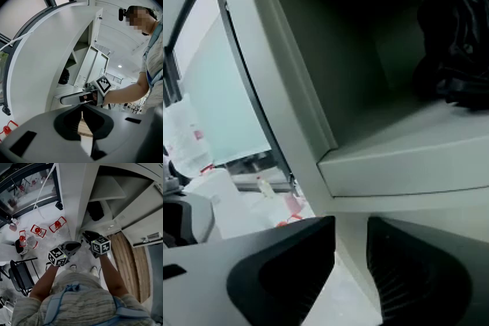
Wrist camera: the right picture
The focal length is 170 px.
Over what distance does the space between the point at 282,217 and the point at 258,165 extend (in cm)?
89.7

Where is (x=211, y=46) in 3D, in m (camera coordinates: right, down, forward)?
(-1.086, -0.978, 1.254)

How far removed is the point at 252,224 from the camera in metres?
1.163

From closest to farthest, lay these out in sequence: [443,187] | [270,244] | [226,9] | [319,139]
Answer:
1. [270,244]
2. [443,187]
3. [319,139]
4. [226,9]

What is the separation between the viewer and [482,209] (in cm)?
8.7

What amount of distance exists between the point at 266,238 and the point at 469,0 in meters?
0.164

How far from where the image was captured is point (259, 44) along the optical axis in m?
0.098

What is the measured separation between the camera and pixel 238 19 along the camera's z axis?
0.315ft

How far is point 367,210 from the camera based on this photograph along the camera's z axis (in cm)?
12.4

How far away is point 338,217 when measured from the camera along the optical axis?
139 mm

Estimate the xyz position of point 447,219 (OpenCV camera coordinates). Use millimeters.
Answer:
(78, 41, 100)

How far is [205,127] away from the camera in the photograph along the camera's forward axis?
2.020 meters

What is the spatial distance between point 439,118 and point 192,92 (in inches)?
100.98

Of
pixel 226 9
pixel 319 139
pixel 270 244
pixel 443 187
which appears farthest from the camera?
pixel 226 9

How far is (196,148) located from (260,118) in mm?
463

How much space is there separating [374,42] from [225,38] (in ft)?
4.437

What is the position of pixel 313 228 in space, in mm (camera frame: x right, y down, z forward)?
(-8, 36, 99)

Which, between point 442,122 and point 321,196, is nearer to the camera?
point 442,122

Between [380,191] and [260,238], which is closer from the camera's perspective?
[260,238]

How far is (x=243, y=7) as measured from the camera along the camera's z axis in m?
0.089

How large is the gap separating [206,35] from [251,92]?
0.913 metres

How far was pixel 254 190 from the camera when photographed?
1946 millimetres
